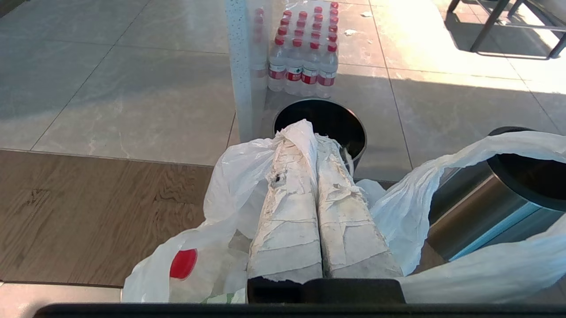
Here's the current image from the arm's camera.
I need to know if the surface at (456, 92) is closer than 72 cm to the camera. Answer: No.
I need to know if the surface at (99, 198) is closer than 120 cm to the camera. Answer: Yes.
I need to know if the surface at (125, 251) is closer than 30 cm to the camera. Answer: No.
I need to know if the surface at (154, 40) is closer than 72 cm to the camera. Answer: No.
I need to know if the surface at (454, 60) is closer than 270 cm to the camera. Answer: Yes.
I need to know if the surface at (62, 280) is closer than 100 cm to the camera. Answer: Yes.
